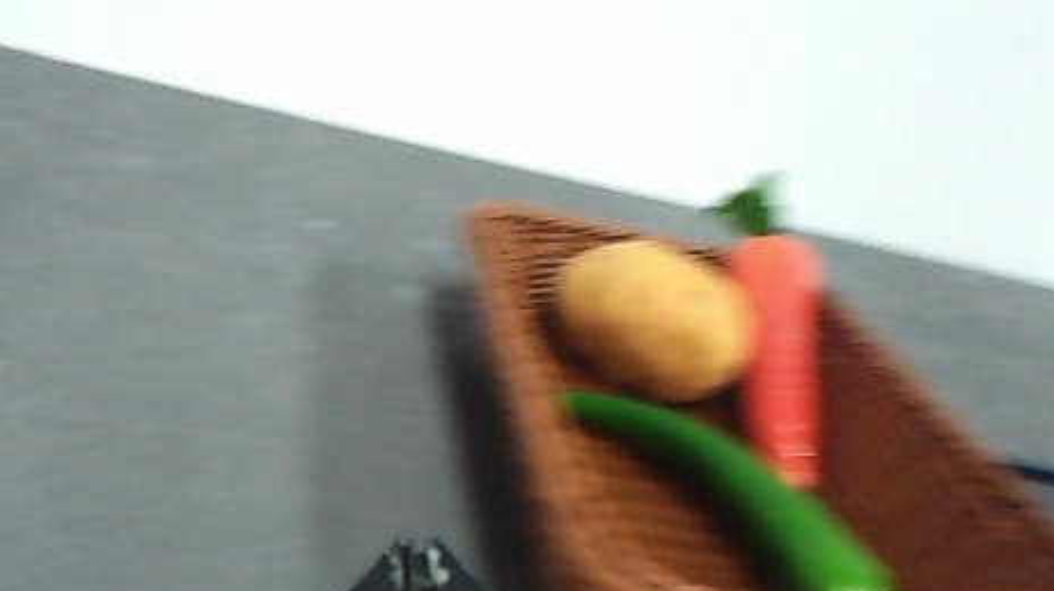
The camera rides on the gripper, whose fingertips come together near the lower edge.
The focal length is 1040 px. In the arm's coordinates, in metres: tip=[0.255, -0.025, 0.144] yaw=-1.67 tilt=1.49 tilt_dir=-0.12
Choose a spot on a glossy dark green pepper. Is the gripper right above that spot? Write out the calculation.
Glossy dark green pepper: pixel (743, 498)
Going straight down, the gripper lands: below the image
Error right in the image ≈ 0.147 m
Error up in the image ≈ 0.213 m
Image right, in the arm's axes = (cos(yaw), sin(yaw)) = (cos(-1.67), sin(-1.67)) = (-0.099, -0.995)
Image up, in the arm's axes = (-sin(yaw), cos(yaw)) = (0.995, -0.099)
Move = error right * image right + error up * image up = 0.147 * (-0.099, -0.995) + 0.213 * (0.995, -0.099) = (0.197, -0.167) m
Target = tip + move = (0.255, -0.025) + (0.197, -0.167) = (0.452, -0.192) m
Length of the move = sqrt(0.197^2 + (-0.167)^2) = 0.258 m
Lined up (within 0.02 m)? 0.258 >= 0.02, so no
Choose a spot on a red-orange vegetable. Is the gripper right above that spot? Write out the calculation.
Red-orange vegetable: pixel (780, 349)
Going straight down, the gripper lands: below the image
Error right in the image ≈ 0.183 m
Error up in the image ≈ 0.310 m
Image right, in the arm's axes = (cos(yaw), sin(yaw)) = (cos(-1.67), sin(-1.67)) = (-0.099, -0.995)
Image up, in the arm's axes = (-sin(yaw), cos(yaw)) = (0.995, -0.099)
Move = error right * image right + error up * image up = 0.183 * (-0.099, -0.995) + 0.310 * (0.995, -0.099) = (0.290, -0.213) m
Target = tip + move = (0.255, -0.025) + (0.290, -0.213) = (0.545, -0.238) m
Length of the move = sqrt(0.290^2 + (-0.213)^2) = 0.360 m
Lined up (within 0.02 m)? 0.360 >= 0.02, so no
